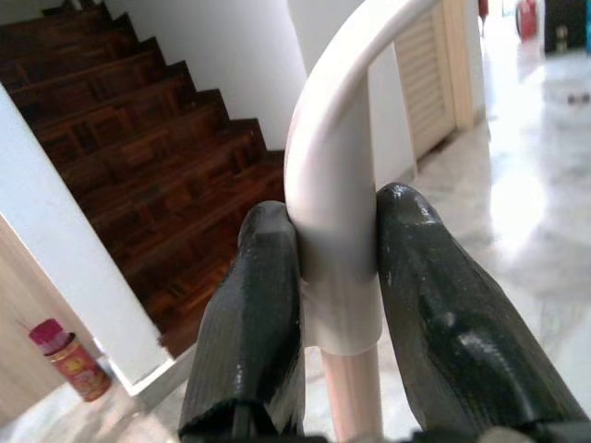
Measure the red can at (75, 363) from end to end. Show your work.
True size ~ 30.0 cm
Endpoints: (41, 323), (101, 394)
Apparent size = sqrt((101 - 41)**2 + (394 - 323)**2) = 93 px
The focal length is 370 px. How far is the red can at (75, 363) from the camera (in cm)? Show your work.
Distance = focal length * true size / apparent size = 370 * 30.0 / 93 = 119.4 cm
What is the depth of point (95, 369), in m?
1.185
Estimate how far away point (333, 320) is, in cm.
9.8
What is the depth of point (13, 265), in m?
1.158
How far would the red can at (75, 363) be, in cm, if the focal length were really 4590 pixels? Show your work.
Distance = focal length * true size / apparent size = 4590 * 30.0 / 93 = 1480.6 cm
